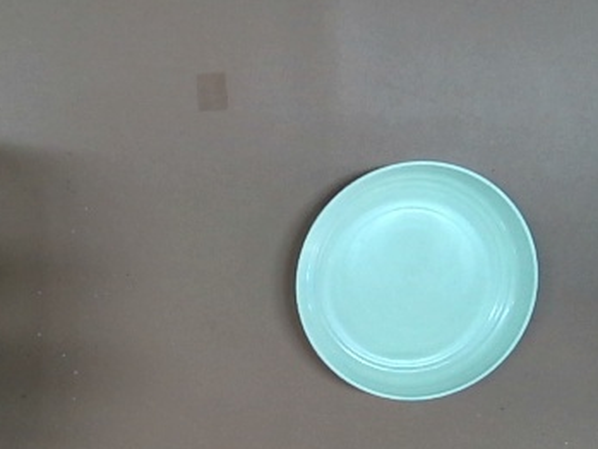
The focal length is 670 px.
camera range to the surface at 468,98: 57 centimeters
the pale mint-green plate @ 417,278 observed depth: 58 centimeters
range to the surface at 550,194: 59 centimeters
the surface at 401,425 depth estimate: 59 centimeters
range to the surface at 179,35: 54 centimeters
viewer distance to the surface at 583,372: 61 centimeters
